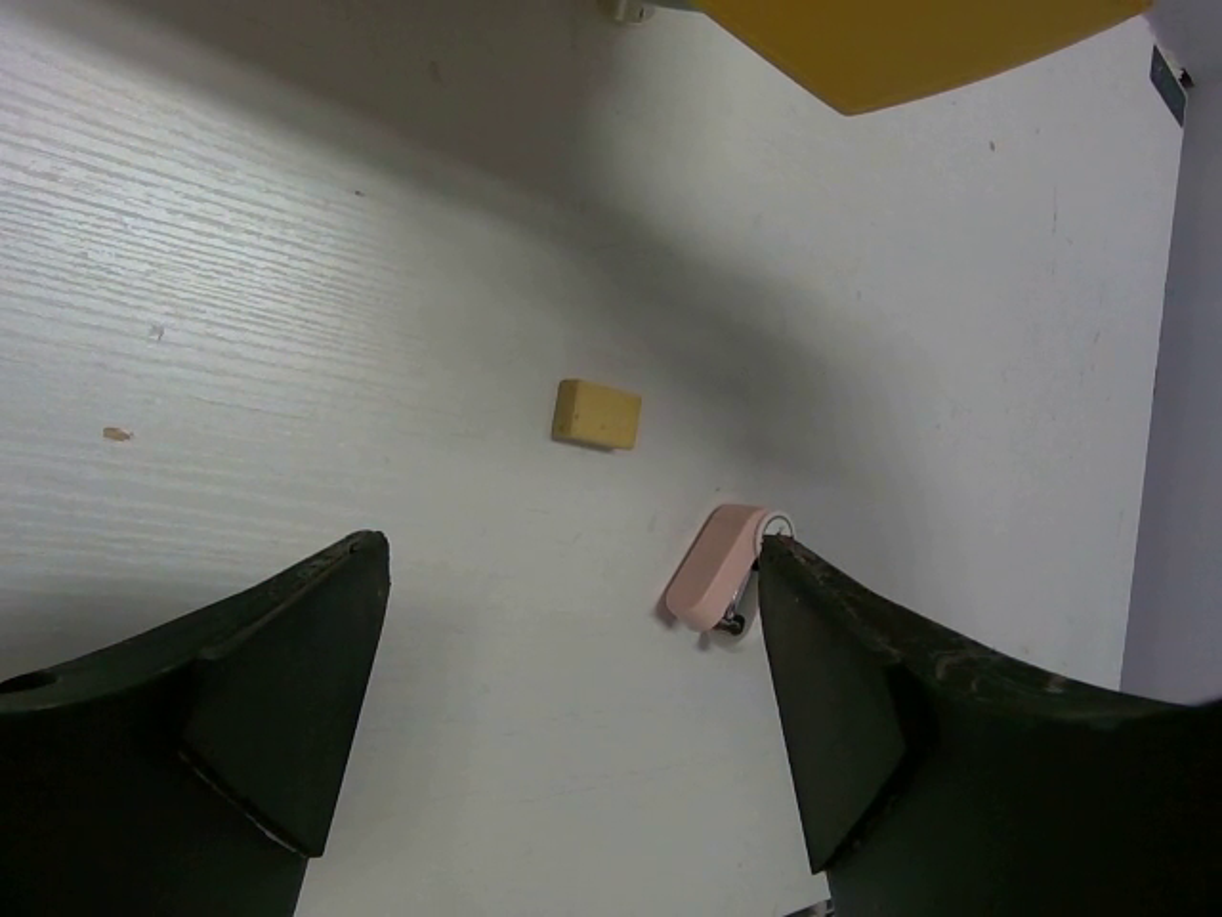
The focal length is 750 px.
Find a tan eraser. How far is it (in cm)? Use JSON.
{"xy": [596, 413], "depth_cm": 28.8}
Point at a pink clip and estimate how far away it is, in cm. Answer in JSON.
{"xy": [711, 568], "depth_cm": 32.3}
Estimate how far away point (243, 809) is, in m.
0.090
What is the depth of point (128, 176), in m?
0.199
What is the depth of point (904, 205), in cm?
43.2
